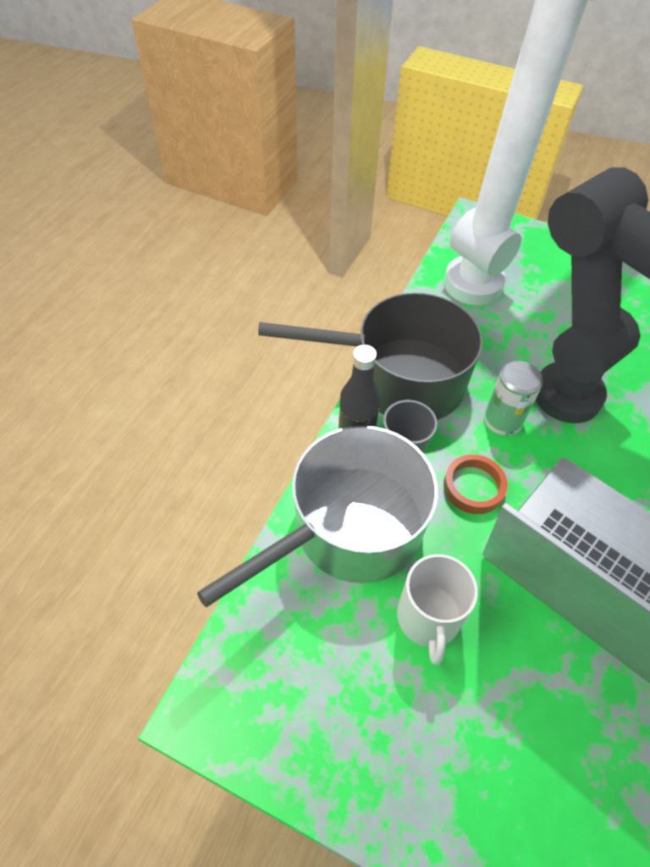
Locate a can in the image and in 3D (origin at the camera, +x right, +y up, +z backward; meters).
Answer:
(513, 397), at (0.293, 0.056, -0.969)

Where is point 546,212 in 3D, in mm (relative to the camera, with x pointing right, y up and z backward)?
(893, 893, -2515)

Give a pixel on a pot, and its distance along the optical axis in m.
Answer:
[351,510], 0.964 m

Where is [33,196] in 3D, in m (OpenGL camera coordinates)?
(-1.173, 0.952, -2.509)

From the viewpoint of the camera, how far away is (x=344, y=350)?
2.067 meters

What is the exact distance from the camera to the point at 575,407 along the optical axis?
1.047 metres

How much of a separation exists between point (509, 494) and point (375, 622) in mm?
304

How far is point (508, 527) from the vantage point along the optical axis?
76.5 centimetres

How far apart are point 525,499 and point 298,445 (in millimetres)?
954

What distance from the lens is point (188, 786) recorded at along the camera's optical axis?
1344 mm

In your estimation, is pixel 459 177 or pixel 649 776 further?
pixel 459 177

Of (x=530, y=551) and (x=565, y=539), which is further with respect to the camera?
(x=565, y=539)

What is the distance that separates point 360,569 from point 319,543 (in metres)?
0.070

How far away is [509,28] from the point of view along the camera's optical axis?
2.606 meters

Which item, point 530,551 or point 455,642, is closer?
point 530,551

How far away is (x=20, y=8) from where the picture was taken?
3.123 metres

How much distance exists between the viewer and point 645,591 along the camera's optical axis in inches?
34.98

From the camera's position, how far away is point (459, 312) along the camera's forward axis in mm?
1071

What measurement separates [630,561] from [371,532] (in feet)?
1.248
